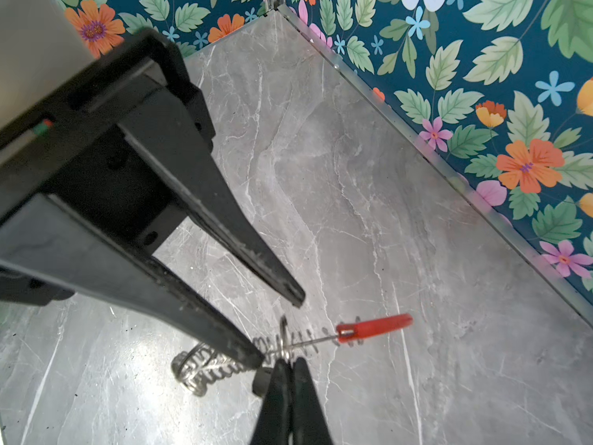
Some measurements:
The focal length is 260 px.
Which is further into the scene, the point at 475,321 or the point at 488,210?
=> the point at 488,210
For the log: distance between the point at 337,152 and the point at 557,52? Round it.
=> 27 cm
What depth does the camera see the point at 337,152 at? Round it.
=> 46 cm
